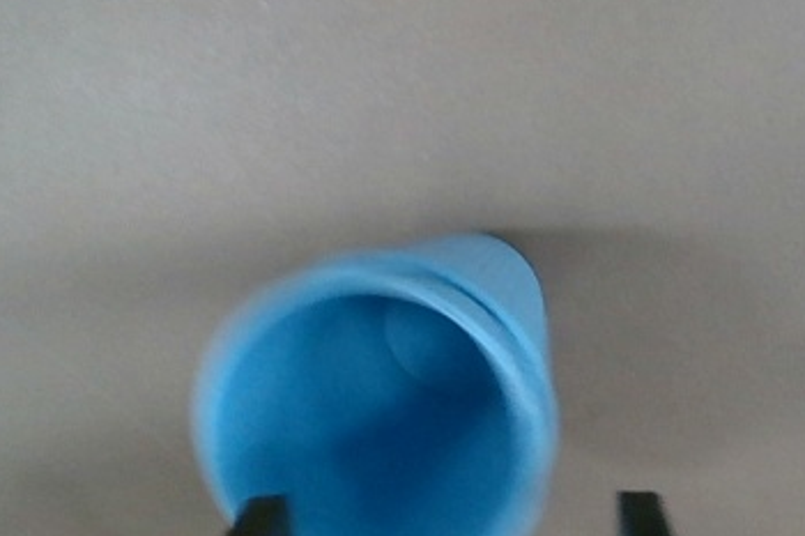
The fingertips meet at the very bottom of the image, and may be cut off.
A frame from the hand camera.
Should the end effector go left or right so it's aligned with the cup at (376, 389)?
My answer: left.
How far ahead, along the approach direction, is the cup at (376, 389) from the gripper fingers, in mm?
Roughly 117 mm.
